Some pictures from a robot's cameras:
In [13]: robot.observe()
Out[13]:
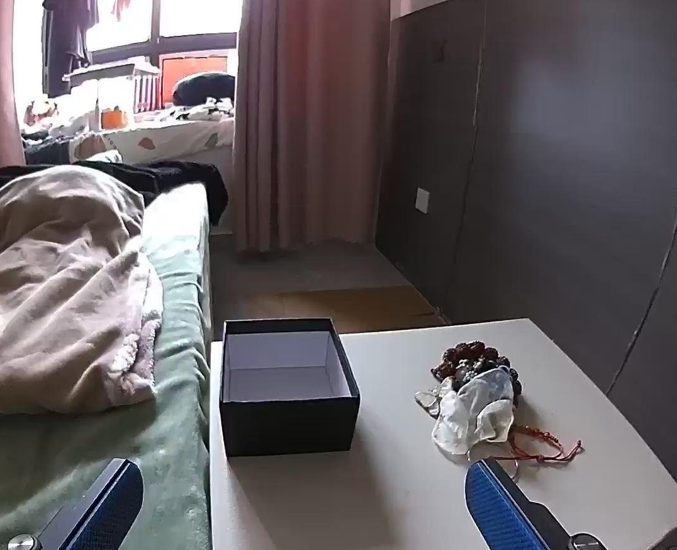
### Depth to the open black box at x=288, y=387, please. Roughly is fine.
36 centimetres.

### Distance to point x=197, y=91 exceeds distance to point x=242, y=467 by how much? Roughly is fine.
139 centimetres.

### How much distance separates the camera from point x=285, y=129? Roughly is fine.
157 centimetres.

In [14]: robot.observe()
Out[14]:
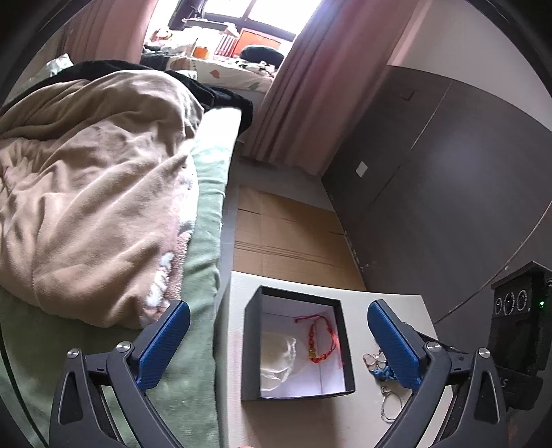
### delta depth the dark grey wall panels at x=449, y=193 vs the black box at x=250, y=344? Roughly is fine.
47 centimetres.

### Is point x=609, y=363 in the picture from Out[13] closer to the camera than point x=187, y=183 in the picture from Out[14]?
No.

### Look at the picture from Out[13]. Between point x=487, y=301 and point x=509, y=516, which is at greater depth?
Point x=487, y=301.

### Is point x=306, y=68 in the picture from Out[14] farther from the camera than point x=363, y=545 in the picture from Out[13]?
Yes.

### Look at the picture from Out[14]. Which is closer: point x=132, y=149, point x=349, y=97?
Point x=132, y=149.

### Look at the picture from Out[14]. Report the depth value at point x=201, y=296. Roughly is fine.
25 centimetres.

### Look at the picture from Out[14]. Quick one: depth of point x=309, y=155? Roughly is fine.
153 centimetres.

